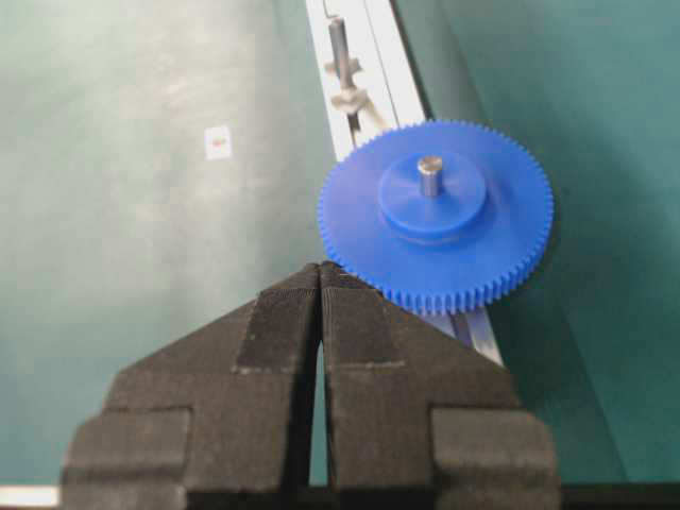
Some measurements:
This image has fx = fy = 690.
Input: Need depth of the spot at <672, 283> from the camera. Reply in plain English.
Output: Depth: 36.6 centimeters.
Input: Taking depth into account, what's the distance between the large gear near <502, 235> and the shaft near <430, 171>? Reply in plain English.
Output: It's about 4.9 centimeters.
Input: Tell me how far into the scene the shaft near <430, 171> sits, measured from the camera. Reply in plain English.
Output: 32.7 centimeters.
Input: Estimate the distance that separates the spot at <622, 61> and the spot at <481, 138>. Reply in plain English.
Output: I get 15.8 centimeters.
